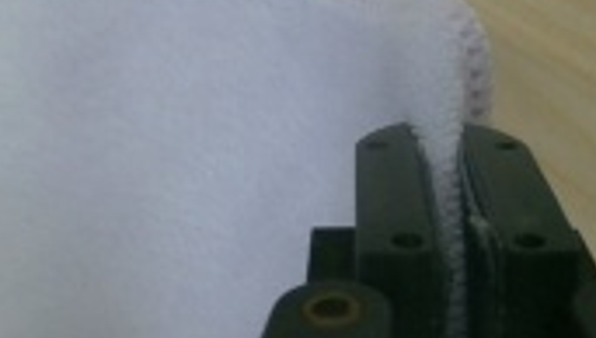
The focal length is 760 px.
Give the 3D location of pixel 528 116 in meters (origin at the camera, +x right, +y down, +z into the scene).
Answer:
(0.043, -0.010, 0.139)

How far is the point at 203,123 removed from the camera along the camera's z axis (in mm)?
153

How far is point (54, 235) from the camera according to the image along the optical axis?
0.471ft

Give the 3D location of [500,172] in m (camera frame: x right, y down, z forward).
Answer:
(0.025, 0.000, 0.090)

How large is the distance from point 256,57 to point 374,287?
0.301 feet

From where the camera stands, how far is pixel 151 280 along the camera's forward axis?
13.4 centimetres

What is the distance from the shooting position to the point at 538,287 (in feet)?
0.244

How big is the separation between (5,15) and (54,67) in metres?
0.020

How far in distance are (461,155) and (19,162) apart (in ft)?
0.312

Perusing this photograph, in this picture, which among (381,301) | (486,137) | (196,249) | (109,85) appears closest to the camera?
(381,301)

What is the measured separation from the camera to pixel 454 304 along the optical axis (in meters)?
0.088

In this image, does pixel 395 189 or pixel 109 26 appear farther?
pixel 109 26

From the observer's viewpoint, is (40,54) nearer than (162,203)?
No

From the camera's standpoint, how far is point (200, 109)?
155mm

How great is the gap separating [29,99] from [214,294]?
0.066m

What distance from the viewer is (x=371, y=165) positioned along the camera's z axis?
0.095m

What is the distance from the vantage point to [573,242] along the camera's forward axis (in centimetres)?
7.5

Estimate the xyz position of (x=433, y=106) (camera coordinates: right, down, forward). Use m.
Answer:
(0.022, -0.010, 0.118)

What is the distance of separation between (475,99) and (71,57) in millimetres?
92

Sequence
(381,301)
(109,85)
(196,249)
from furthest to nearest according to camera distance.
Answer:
1. (109,85)
2. (196,249)
3. (381,301)

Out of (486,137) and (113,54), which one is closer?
(486,137)

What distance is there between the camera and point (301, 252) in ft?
0.419

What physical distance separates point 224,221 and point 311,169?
1.8 cm
